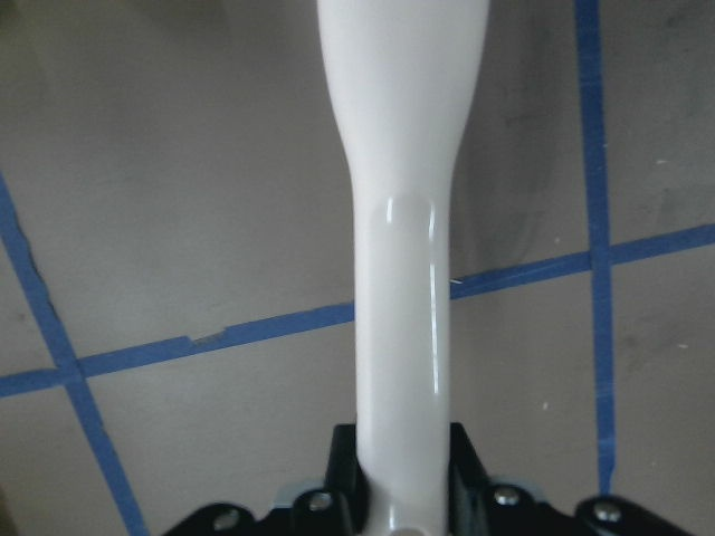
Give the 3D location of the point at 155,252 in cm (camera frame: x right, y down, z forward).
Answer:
(-8.5, -0.7, 21.7)

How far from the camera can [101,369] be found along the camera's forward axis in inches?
9.09

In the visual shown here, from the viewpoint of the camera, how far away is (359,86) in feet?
0.402

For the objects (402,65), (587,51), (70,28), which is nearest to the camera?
(402,65)

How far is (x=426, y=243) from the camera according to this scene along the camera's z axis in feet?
0.413

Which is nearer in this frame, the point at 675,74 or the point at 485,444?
the point at 675,74

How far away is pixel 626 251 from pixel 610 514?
0.165 metres

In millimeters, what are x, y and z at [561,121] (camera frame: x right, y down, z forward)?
(85, -62, 217)

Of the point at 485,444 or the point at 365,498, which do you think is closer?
the point at 365,498

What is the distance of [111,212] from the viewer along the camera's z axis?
21.0 cm

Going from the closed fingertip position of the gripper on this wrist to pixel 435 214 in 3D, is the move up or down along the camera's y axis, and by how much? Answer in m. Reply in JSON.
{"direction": "up", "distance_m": 0.071}

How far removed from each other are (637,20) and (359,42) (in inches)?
5.86

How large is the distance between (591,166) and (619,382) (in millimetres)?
113

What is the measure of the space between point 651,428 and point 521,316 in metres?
0.104

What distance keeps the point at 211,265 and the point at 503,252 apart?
0.128m

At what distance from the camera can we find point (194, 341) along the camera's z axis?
0.231m

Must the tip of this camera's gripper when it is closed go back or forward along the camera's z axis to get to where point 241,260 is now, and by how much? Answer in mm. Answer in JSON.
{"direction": "forward", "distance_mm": 61}

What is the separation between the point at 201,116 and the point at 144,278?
7.2 centimetres

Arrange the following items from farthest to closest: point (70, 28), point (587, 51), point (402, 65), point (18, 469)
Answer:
point (18, 469), point (587, 51), point (70, 28), point (402, 65)

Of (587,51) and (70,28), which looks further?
(587,51)

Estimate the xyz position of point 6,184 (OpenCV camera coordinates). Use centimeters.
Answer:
(-13.8, -3.3, 20.3)

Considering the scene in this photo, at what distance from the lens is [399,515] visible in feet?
0.423

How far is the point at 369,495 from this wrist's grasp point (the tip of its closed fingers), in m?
0.031

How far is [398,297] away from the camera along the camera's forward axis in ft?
0.414

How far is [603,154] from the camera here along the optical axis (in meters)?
0.223

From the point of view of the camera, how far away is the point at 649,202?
232 mm

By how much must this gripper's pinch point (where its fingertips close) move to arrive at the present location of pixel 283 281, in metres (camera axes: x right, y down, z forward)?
(-0.045, -0.052, 0.066)
